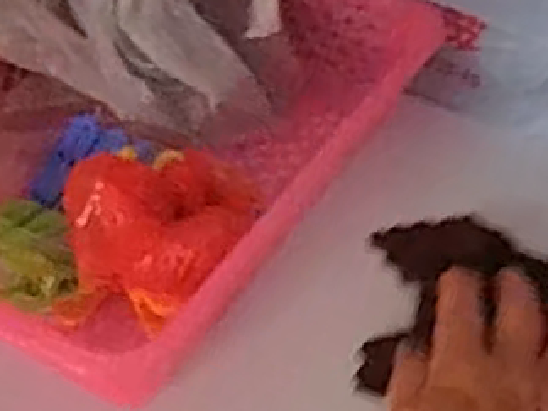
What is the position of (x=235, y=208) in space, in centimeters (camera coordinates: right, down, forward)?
(-1.8, 0.1, 47.2)

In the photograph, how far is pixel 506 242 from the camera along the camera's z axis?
53.8 centimetres

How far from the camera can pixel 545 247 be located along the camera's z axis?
0.537m

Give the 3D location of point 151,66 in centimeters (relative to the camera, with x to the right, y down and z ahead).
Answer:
(-6.7, -7.5, 53.5)

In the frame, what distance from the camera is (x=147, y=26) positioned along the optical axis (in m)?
0.528

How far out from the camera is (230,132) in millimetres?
549

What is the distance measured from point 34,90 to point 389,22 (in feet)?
0.689

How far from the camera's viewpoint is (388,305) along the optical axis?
0.530 metres

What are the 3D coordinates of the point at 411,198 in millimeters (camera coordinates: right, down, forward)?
(76, -4, 565)

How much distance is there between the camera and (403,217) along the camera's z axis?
1.816 ft

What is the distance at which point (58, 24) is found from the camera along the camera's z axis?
0.522 metres

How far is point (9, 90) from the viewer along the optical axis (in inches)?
21.73

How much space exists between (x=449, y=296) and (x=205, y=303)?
0.122 metres

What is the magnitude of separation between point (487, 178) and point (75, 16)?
0.810 feet

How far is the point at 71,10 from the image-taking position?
52.6 cm
